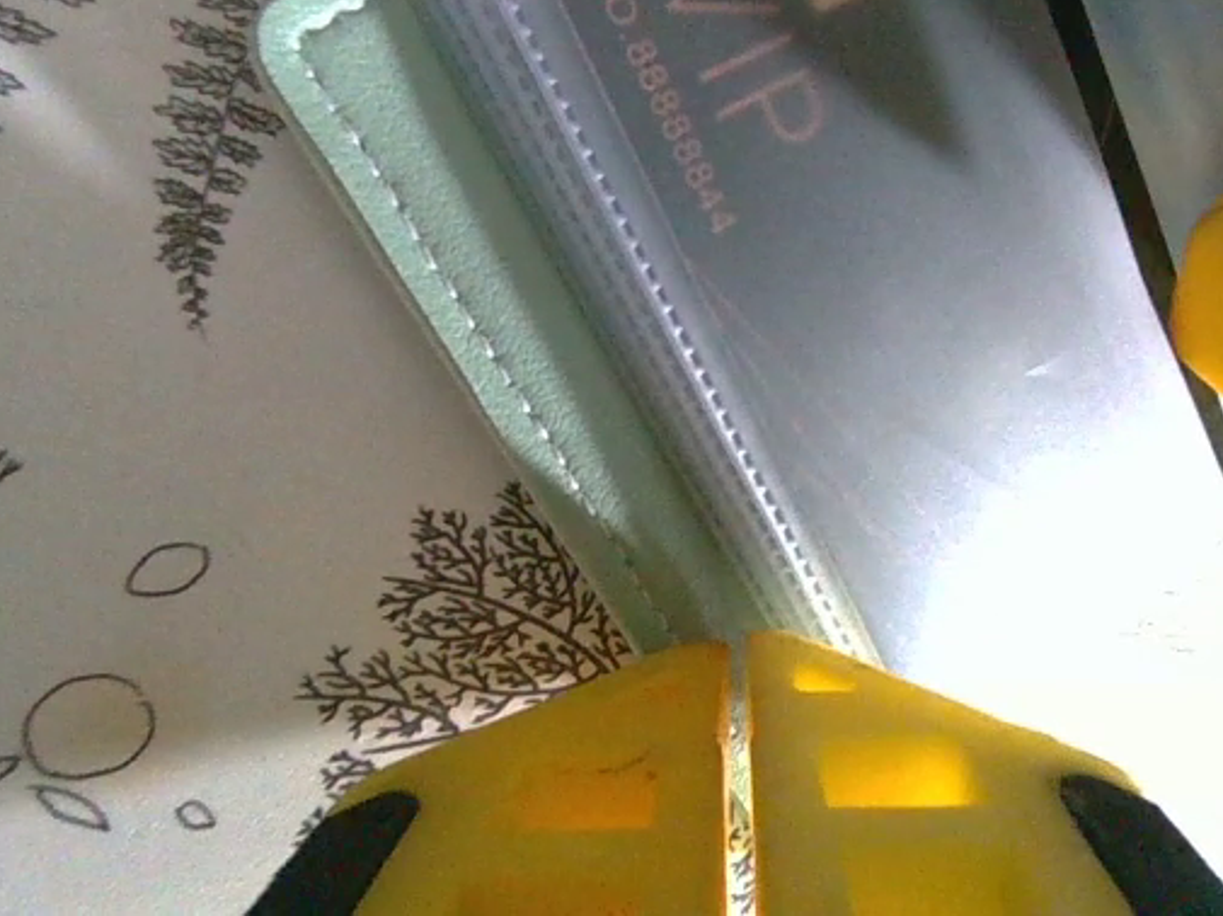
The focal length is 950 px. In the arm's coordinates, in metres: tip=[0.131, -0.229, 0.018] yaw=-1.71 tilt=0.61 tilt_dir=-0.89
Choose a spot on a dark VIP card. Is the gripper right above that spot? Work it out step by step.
Dark VIP card: pixel (761, 69)
Where the gripper would land: (713, 661)
Gap right in the image ~ -0.001 m
Gap up in the image ~ 0.058 m
Image right, in the arm's axes = (cos(yaw), sin(yaw)) = (cos(-1.71), sin(-1.71)) = (-0.139, -0.990)
Image up, in the arm's axes = (-sin(yaw), cos(yaw)) = (0.990, -0.139)
Move = gap right * image right + gap up * image up = -0.001 * (-0.139, -0.990) + 0.058 * (0.990, -0.139) = (0.058, -0.007) m
Target = tip + move = (0.131, -0.229) + (0.058, -0.007) = (0.189, -0.236) m
Length of the move = sqrt(0.058**2 + (-0.007)**2) = 0.058 m
Lined up (within 0.02 m)? 0.058 >= 0.02, so no
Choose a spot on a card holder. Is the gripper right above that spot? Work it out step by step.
Card holder: pixel (398, 165)
Where the gripper would land: (713, 661)
Gap right in the image ~ -0.031 m
Gap up in the image ~ 0.049 m
Image right, in the arm's axes = (cos(yaw), sin(yaw)) = (cos(-1.71), sin(-1.71)) = (-0.139, -0.990)
Image up, in the arm's axes = (-sin(yaw), cos(yaw)) = (0.990, -0.139)
Move = gap right * image right + gap up * image up = -0.031 * (-0.139, -0.990) + 0.049 * (0.990, -0.139) = (0.053, 0.024) m
Target = tip + move = (0.131, -0.229) + (0.053, 0.024) = (0.184, -0.205) m
Length of the move = sqrt(0.053**2 + 0.024**2) = 0.058 m
Lined up (within 0.02 m)? 0.058 >= 0.02, so no
